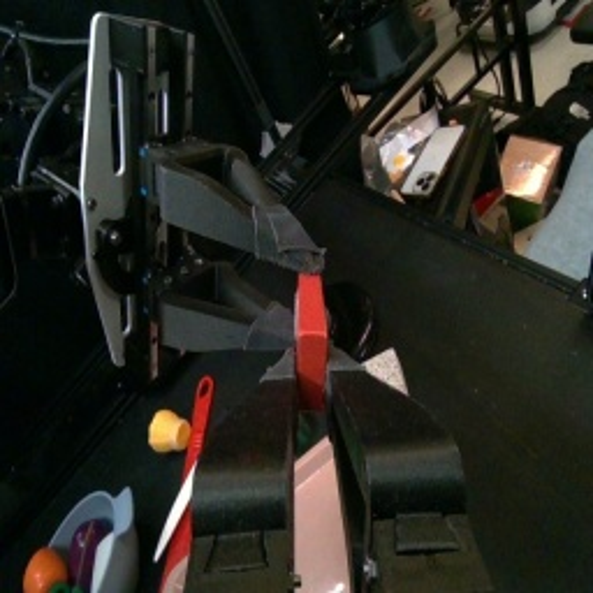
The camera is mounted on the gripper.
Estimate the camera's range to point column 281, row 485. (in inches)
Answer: 2.8
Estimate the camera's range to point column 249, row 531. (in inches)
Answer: 2.7
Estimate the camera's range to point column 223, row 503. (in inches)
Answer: 2.7
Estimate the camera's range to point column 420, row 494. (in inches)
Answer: 2.8
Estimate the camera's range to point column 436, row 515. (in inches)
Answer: 2.8
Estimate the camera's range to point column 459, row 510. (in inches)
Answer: 2.8
